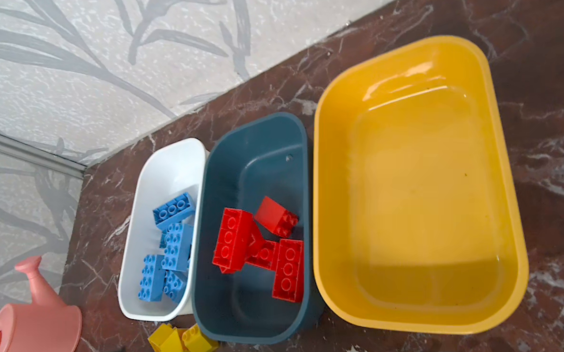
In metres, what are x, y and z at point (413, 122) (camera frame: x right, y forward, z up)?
(0.145, 0.360, 0.055)

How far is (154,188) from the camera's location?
0.550 m

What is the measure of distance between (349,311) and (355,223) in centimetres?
10.4

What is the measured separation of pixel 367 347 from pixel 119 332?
44.6 cm

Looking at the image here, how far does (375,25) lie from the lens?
0.439 m

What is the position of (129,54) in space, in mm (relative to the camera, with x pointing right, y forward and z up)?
(-259, 545, 192)

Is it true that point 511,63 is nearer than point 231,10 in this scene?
Yes

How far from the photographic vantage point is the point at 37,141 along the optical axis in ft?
2.540

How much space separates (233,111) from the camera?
1.825 feet

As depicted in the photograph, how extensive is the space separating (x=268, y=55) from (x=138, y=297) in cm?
41.4

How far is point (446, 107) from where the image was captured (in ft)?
1.130

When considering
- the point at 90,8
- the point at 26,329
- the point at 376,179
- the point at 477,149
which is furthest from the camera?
the point at 26,329

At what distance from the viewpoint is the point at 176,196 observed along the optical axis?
1.862ft

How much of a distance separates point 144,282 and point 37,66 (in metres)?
0.409

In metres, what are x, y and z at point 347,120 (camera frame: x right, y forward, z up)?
(0.078, 0.390, 0.062)

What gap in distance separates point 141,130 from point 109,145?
11.8 centimetres

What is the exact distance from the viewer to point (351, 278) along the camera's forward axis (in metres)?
0.338

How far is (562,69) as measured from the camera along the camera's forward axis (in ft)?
0.986

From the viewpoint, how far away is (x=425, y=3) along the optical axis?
40.5cm

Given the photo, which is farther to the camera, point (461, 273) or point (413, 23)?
point (413, 23)

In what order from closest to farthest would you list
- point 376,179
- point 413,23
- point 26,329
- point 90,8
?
point 376,179 → point 413,23 → point 90,8 → point 26,329

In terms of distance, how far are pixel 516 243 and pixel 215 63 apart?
49.0 cm

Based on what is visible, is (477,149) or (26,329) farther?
(26,329)
